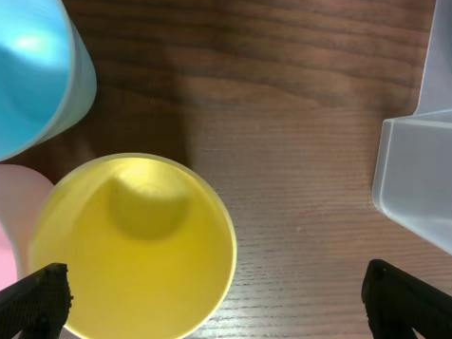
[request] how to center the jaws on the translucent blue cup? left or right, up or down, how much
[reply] Getting the TCP in line with the translucent blue cup takes 12 centimeters left and 4 centimeters up.
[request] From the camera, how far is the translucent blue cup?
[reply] The camera sees the translucent blue cup at a depth of 17 centimeters.
